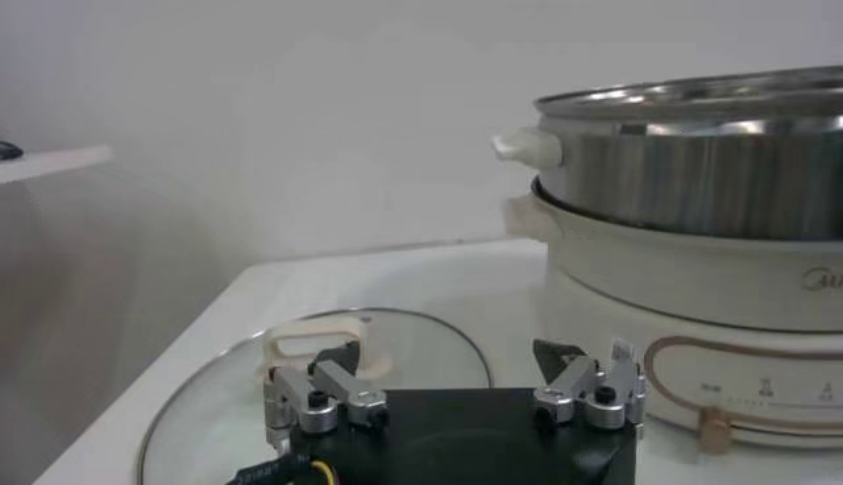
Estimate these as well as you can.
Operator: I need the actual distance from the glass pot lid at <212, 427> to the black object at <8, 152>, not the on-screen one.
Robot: Approximately 40.0 cm
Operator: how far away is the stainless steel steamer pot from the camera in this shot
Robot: Approximately 21.3 cm
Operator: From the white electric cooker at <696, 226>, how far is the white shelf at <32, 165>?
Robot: Approximately 59.1 cm
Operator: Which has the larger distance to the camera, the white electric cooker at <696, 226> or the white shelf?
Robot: The white shelf
